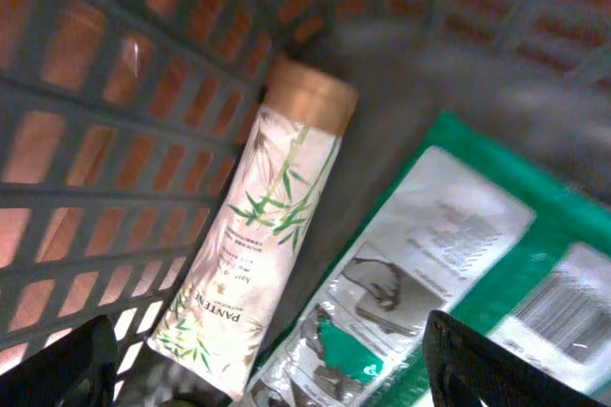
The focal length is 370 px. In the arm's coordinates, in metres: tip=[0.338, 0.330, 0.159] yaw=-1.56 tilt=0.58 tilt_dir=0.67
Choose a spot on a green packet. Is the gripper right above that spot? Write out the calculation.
Green packet: pixel (483, 244)
Where the gripper would land: (351, 262)
Offset right in the picture ≈ 0.066 m
Offset up in the picture ≈ 0.014 m
Picture right, in the arm's axes = (cos(yaw), sin(yaw)) = (cos(-1.56), sin(-1.56)) = (0.011, -1.000)
Picture up, in the arm's axes = (-sin(yaw), cos(yaw)) = (1.000, 0.011)
Move = offset right · picture right + offset up · picture up = 0.066 · (0.011, -1.000) + 0.014 · (1.000, 0.011) = (0.015, -0.066) m
Goal = tip + move = (0.338, 0.330) + (0.015, -0.066) = (0.353, 0.264) m
Length of the move = √(0.015² + (-0.066)²) = 0.068 m
Lined up (within 0.02 m)? 0.068 ≥ 0.02, so no
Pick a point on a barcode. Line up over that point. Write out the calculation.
Barcode: pixel (559, 311)
Where the gripper would land: (351, 262)
Offset right in the picture ≈ 0.099 m
Offset up in the picture ≈ -0.016 m
Picture right, in the arm's axes = (cos(yaw), sin(yaw)) = (cos(-1.56), sin(-1.56)) = (0.011, -1.000)
Picture up, in the arm's axes = (-sin(yaw), cos(yaw)) = (1.000, 0.011)
Move = offset right · picture right + offset up · picture up = 0.099 · (0.011, -1.000) + (-0.016) · (1.000, 0.011) = (-0.015, -0.099) m
Goal = tip + move = (0.338, 0.330) + (-0.015, -0.099) = (0.323, 0.231) m
Length of the move = √((-0.015)² + (-0.099)²) = 0.100 m
Lined up to begin with (within 0.02 m)? 0.100 ≥ 0.02, so no
